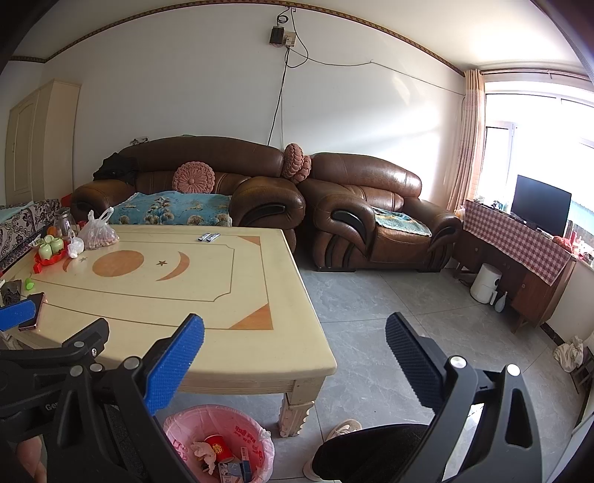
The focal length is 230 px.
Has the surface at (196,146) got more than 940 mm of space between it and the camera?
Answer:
yes
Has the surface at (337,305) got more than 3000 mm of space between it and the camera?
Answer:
no
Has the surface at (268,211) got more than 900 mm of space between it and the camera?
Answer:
yes
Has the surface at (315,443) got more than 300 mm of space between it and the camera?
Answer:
yes
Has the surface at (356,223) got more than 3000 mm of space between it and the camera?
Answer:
no
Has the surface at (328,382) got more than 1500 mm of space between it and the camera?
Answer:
no
